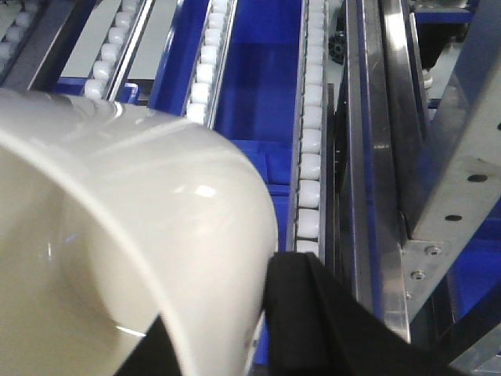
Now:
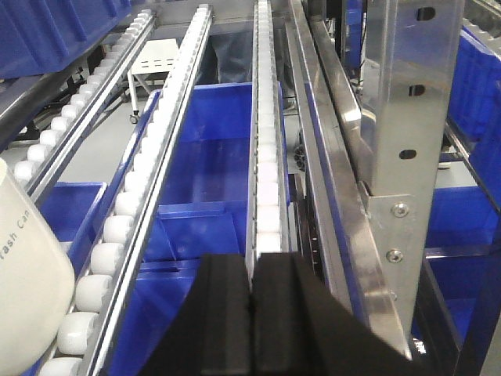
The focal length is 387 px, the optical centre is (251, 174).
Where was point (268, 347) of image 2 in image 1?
on the gripper
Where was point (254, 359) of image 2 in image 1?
on the gripper
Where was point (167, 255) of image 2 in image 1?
hidden
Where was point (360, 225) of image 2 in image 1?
[394, 263]
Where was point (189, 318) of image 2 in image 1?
on the gripper
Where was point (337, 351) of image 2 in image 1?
on the gripper
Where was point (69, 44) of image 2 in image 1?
out of view
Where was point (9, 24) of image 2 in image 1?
out of view
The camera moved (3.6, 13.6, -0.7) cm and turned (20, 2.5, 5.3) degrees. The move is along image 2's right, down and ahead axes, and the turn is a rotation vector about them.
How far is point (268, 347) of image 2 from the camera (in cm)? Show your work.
Same point in image 1: it moves with the camera, so can't triangulate
Depth ≈ 7.2 cm
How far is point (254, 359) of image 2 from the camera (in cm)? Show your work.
Same point in image 1: it moves with the camera, so can't triangulate
Depth ≈ 6.8 cm
